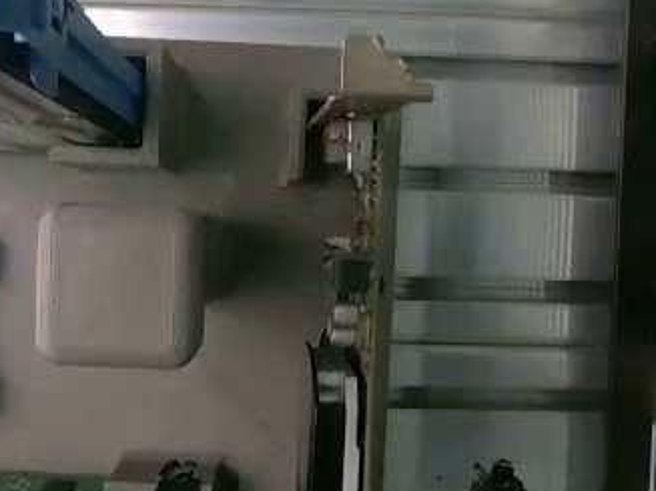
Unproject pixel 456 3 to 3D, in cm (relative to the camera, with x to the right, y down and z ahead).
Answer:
(4.6, -8.7, 28.5)

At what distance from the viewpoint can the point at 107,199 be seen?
0.899 feet

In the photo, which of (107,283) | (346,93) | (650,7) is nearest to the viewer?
(107,283)

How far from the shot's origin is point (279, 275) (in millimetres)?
280

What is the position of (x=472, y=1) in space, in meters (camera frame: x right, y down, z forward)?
(0.051, -0.088, 0.285)

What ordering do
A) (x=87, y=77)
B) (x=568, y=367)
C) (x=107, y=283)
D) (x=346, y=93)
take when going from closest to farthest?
(x=107, y=283) < (x=346, y=93) < (x=87, y=77) < (x=568, y=367)

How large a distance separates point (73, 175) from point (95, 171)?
12 millimetres

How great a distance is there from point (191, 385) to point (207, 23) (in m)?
0.130

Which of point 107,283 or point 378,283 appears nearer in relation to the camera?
point 107,283

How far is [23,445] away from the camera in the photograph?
0.276 meters

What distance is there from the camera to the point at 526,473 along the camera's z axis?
0.291 metres

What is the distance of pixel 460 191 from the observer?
0.943 feet

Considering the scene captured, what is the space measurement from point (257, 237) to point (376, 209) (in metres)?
0.083

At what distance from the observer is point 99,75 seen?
191 millimetres

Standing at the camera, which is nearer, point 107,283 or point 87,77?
point 107,283

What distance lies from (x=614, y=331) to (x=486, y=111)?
8.9 centimetres

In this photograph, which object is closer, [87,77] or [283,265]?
[87,77]

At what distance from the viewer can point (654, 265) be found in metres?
0.273

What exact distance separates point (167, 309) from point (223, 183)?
0.470 ft

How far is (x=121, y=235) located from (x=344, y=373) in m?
0.089

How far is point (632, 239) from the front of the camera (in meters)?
0.273

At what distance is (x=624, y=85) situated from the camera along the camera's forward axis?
0.895ft

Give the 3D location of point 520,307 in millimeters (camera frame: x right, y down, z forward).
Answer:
(70, 23, 290)
